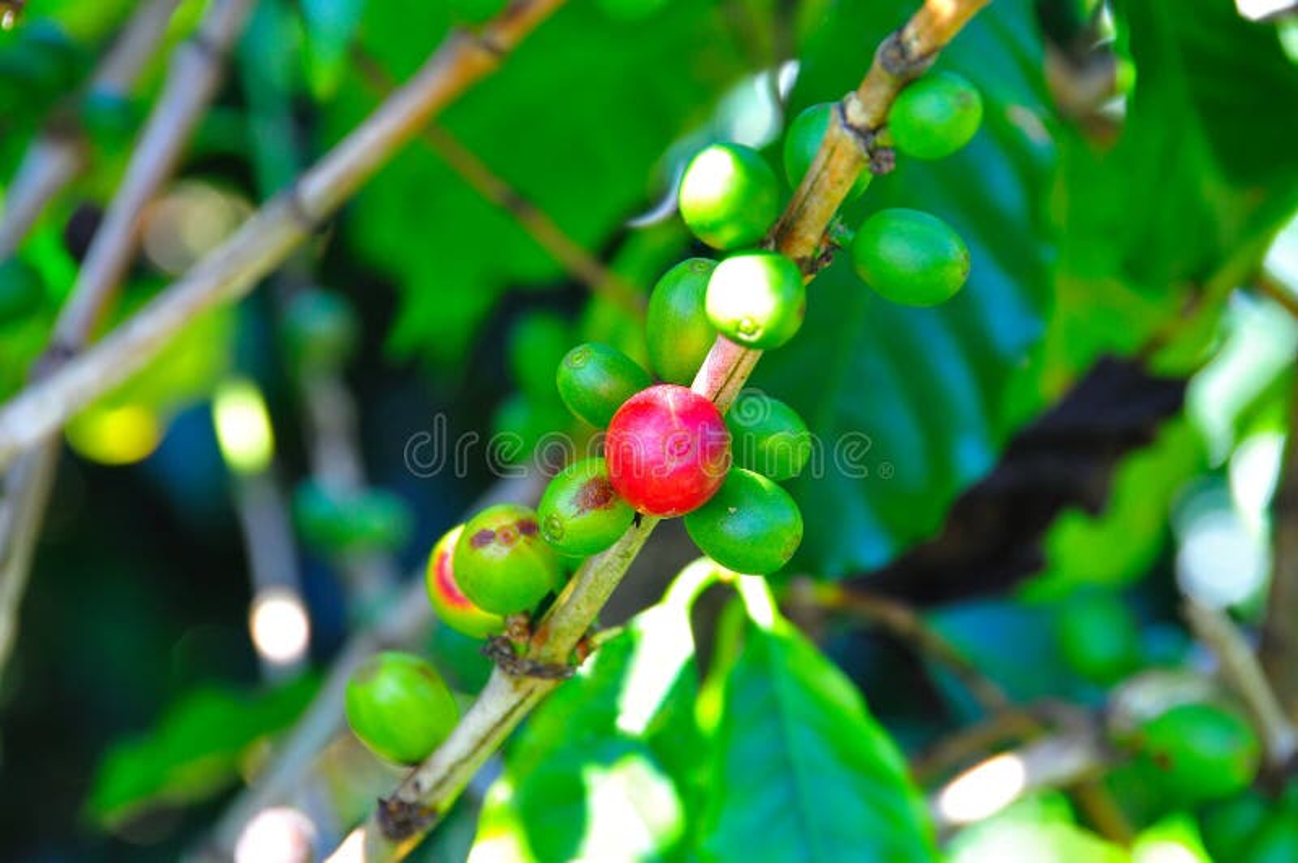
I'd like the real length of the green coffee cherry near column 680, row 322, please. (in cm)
1.4 cm
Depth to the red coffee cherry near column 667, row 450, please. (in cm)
21.2 cm
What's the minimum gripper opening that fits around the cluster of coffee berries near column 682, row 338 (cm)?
3.3 cm
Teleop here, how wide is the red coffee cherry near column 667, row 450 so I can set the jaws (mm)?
14 mm
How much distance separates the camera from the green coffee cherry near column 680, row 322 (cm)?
22.8 cm
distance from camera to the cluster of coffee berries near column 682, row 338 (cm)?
22.9 cm
